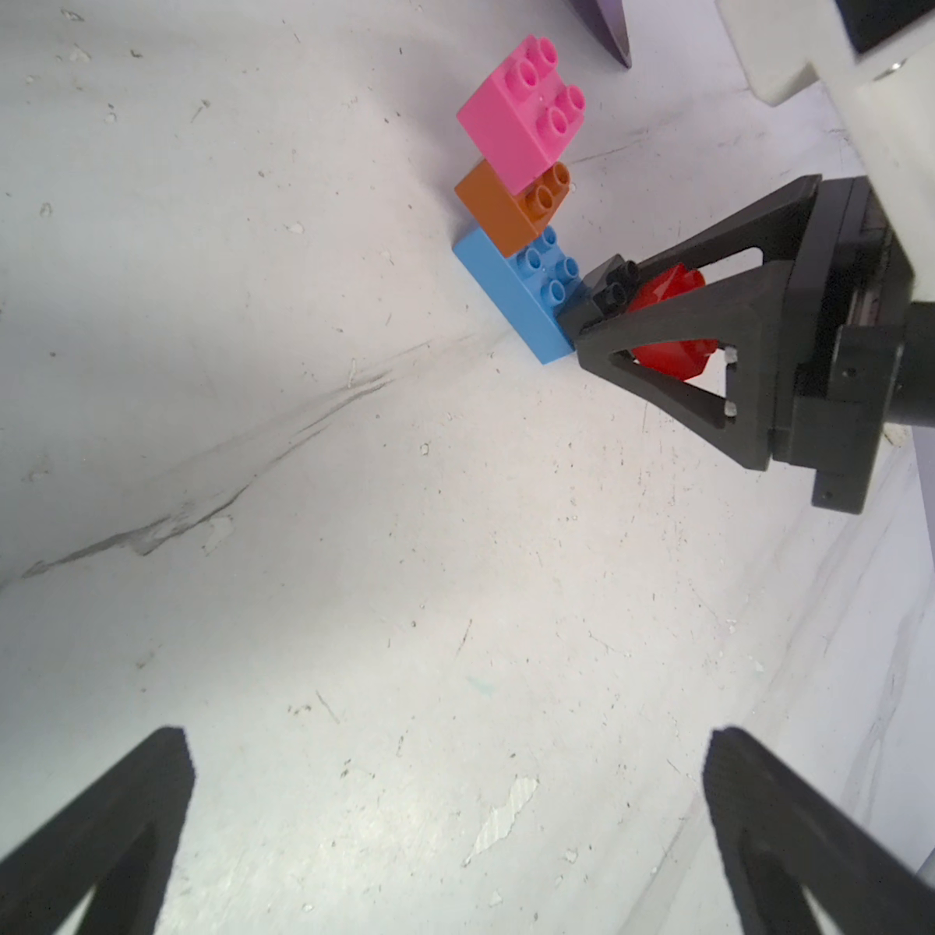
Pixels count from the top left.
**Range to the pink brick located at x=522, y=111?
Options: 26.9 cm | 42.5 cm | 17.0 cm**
17.0 cm

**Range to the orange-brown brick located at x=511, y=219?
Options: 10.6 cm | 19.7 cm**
19.7 cm

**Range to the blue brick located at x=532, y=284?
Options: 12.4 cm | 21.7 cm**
21.7 cm

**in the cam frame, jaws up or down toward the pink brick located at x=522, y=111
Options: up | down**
up

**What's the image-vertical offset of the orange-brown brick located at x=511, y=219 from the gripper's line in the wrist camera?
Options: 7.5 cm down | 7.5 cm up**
7.5 cm up

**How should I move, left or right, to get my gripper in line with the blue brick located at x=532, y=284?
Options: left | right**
right

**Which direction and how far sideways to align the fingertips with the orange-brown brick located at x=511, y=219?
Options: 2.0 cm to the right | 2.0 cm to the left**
2.0 cm to the right

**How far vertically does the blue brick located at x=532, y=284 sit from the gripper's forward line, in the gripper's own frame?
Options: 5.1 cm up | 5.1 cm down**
5.1 cm up

